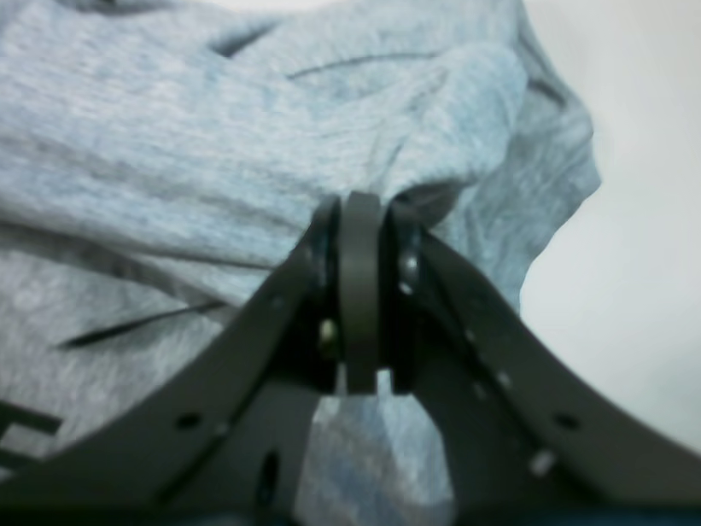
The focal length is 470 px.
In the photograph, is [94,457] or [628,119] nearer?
[94,457]

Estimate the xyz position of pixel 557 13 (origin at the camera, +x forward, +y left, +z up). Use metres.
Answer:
(0.190, -0.089, 0.107)

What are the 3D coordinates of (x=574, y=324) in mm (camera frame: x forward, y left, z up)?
(187, -94, -26)

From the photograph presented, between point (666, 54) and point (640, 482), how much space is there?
0.219 meters

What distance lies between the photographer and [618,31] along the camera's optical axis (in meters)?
0.191

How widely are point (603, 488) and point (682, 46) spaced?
0.229 metres

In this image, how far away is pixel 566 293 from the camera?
0.187 m

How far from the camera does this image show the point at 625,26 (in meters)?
0.192

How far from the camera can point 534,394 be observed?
5.8 cm

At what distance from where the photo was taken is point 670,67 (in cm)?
19.2

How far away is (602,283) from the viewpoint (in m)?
0.188

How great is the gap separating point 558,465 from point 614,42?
8.18 inches

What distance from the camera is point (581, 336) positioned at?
0.188m

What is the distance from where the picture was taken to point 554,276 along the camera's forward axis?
7.36 inches

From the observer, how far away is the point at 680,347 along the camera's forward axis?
19.1 centimetres

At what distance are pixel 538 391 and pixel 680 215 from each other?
18.5cm

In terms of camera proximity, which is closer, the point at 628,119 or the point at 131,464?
the point at 131,464

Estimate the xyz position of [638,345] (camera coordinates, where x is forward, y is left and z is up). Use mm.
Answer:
(189, -124, -36)

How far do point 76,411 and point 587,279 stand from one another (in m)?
0.192
